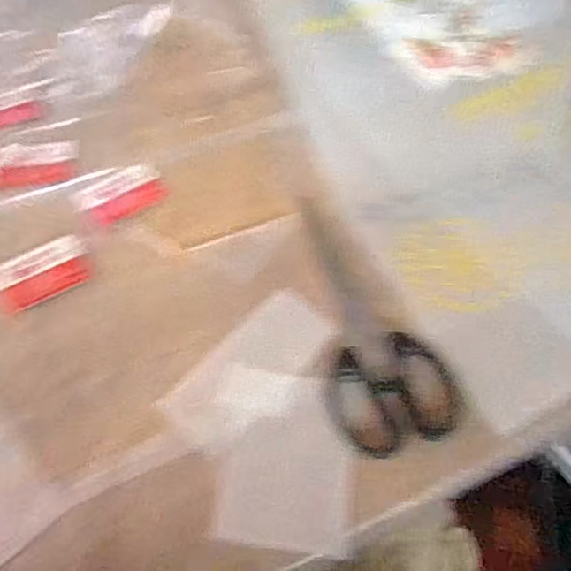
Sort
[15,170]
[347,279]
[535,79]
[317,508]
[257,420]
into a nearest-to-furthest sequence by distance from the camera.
[317,508] < [257,420] < [347,279] < [15,170] < [535,79]

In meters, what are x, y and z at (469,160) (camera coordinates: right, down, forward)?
(0.137, -0.093, 0.395)

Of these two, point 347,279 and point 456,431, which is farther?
point 347,279

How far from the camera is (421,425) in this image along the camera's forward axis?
0.957 feet

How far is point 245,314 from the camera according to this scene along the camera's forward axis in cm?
33.2

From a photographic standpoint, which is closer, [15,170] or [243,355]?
[243,355]

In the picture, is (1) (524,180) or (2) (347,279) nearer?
(2) (347,279)

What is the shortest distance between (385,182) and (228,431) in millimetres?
206

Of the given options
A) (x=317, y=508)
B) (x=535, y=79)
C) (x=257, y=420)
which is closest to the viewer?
(x=317, y=508)

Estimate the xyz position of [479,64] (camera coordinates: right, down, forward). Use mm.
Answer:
(156, -177, 427)

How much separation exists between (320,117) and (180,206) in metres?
0.125

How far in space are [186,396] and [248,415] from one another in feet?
0.122

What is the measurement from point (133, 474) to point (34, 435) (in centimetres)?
6.1

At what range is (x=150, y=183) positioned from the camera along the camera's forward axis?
37.9 centimetres

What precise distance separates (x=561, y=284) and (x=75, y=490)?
310 millimetres

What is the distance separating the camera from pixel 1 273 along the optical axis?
13.24 inches

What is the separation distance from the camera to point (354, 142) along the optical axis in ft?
1.284

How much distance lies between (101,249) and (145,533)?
0.177 m

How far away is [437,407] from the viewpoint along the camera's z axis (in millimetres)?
293

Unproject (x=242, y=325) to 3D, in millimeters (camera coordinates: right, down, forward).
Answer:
(-27, 25, 329)

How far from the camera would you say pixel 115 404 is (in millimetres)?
298

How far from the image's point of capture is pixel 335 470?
0.918 feet

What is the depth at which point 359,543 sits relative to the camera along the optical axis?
0.865 ft
